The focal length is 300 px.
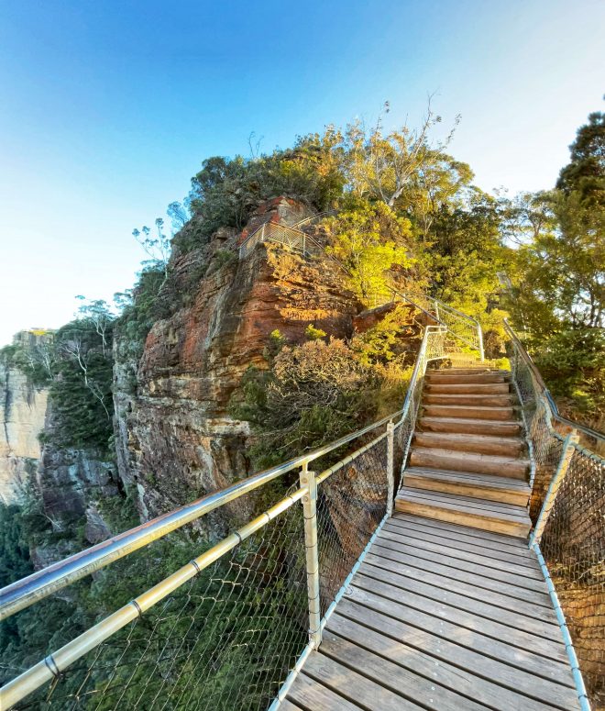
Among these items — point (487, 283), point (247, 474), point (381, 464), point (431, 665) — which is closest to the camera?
point (431, 665)

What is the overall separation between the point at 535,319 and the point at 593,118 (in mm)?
7515

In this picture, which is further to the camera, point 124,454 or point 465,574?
point 124,454

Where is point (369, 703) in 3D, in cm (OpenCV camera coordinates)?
(45, 230, 200)

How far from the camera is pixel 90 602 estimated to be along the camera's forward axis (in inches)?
434

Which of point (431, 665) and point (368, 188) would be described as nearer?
point (431, 665)

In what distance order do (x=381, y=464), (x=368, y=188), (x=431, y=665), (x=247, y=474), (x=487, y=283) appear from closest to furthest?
(x=431, y=665), (x=381, y=464), (x=247, y=474), (x=487, y=283), (x=368, y=188)

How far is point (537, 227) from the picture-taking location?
1575cm

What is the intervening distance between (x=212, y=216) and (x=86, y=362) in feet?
49.4

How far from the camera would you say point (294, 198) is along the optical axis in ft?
43.4

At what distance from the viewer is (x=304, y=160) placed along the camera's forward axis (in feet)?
54.7

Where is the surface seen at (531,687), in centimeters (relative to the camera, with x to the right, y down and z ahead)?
(154, 223, 204)

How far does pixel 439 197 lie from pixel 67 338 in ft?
88.1

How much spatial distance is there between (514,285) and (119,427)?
60.5ft

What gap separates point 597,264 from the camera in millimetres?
5633

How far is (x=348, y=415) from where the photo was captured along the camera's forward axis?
19.8 feet

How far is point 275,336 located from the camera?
8.36 meters

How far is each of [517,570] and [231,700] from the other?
379 cm

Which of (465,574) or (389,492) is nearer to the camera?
(465,574)

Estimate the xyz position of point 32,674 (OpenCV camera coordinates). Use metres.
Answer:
(-0.78, 0.92, 0.87)

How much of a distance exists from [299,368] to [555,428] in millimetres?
4766

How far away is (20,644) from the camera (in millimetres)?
16234

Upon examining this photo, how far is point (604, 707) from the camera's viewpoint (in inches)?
116
